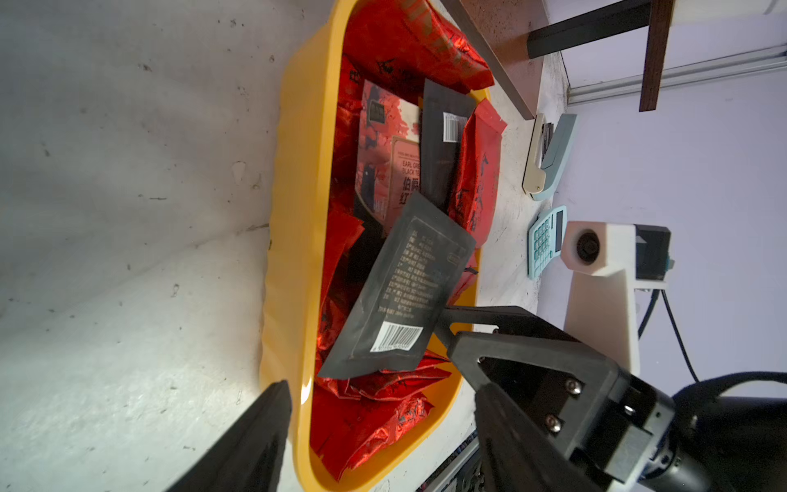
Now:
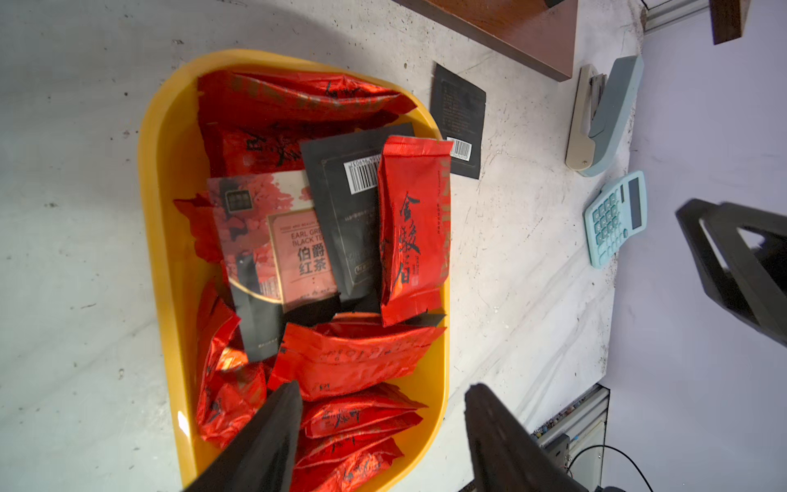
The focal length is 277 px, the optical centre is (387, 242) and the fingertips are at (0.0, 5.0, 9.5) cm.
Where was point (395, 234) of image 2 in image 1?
[475, 184]
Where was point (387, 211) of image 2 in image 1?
[470, 163]
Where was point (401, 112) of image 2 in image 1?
[473, 88]
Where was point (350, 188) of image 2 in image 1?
[443, 136]
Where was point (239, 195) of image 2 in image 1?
[378, 107]
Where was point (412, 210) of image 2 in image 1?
[484, 169]
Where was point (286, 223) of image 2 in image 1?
[402, 149]
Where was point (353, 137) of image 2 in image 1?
[451, 93]
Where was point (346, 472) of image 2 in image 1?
[400, 414]
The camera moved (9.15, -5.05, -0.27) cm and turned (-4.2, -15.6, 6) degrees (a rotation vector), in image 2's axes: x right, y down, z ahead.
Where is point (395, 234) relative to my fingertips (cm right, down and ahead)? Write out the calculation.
Same point in image 1: (475, 184)
Lens distortion: small
Without the rotation = (475, 184) rotated by (4.2, 15.6, -6) degrees = (562, 138)
Shift in x = 562 - 395 = 167 px
Pixels from centre = 562 - 387 = 175 px
Depth = (focal length × move right - pixels from centre × move ahead) / shift = (277 × 9.15 - 175 × (-0.27)) / 167 = (2534.55 - (-47.25)) / 167 = 2581.8 / 167 = 15.5 cm
Right of the camera = (x - centre x) × depth / focal length = (395 - 387) × 15.5 / 277 = 0.4 cm
Down from the camera = (y - centre y) × depth / focal length = (234 - 242) × 15.5 / 277 = -0.4 cm
Offset = (right, down, depth) - fingertips = (0.4, -0.4, 15.5) - (0.0, 5.0, 9.5) = (0.4, -5.4, 6.0) cm
Between the fingers? no
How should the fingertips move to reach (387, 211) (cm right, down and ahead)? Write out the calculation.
Same point in image 1: (470, 163)
Lens distortion: small
Without the rotation = (470, 163) rotated by (4.2, 15.6, -6) degrees = (554, 114)
Shift in x = 554 - 387 = 167 px
Pixels from centre = 554 - 387 = 167 px
Depth = (focal length × move right - pixels from centre × move ahead) / shift = (277 × 9.15 - 167 × (-0.27)) / 167 = (2534.55 - (-45.09)) / 167 = 2579.64 / 167 = 15.4 cm
Right of the camera = (x - centre x) × depth / focal length = (387 - 387) × 15.4 / 277 = 0.0 cm
Down from the camera = (y - centre y) × depth / focal length = (211 - 242) × 15.4 / 277 = -1.7 cm
Offset = (right, down, depth) - fingertips = (0.0, -1.7, 15.4) - (0.0, 5.0, 9.5) = (0.0, -6.7, 5.9) cm
Between the fingers? no
